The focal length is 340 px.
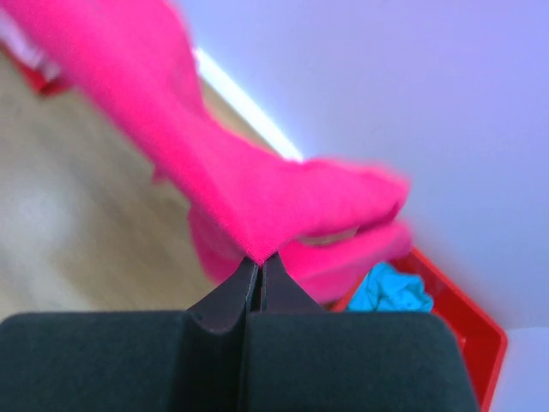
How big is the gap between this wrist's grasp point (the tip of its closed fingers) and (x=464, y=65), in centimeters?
39.5

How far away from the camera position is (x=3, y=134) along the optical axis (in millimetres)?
504

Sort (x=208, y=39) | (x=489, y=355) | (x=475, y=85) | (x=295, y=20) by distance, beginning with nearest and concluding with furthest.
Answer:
(x=475, y=85) → (x=295, y=20) → (x=489, y=355) → (x=208, y=39)

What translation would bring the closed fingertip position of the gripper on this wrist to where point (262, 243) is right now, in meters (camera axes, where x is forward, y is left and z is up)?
(-0.016, 0.000, 0.006)

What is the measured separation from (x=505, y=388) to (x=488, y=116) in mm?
430

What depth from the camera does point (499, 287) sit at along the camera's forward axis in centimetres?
56.7

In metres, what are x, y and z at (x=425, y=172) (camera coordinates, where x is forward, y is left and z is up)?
(0.529, -0.234, 0.056)

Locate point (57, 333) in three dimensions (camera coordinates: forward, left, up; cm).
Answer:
(3.3, 2.2, -1.2)

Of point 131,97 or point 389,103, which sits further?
point 389,103

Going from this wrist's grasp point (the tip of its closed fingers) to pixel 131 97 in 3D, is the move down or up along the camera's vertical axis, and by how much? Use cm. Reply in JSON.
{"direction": "up", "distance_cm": 6.4}

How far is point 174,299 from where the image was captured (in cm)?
49.7

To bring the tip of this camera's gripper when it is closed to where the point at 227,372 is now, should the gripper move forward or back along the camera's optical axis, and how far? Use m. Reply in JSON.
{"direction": "back", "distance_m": 0.095}

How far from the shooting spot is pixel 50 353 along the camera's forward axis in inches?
1.24

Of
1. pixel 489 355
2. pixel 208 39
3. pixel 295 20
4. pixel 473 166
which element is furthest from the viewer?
pixel 208 39

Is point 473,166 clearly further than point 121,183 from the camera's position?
No

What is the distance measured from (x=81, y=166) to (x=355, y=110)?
445mm

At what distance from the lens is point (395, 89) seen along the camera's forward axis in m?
0.479

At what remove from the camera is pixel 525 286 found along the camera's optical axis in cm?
53.3

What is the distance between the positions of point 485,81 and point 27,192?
633mm

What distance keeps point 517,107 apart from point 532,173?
92mm

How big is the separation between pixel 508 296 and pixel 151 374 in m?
0.685

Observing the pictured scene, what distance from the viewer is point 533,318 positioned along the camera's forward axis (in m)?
0.558

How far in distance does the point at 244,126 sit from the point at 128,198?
0.858 feet

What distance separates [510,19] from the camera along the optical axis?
350 mm

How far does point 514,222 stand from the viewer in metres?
0.481

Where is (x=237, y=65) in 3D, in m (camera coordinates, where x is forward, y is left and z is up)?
(0.660, 0.078, 0.280)

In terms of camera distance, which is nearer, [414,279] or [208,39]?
[414,279]
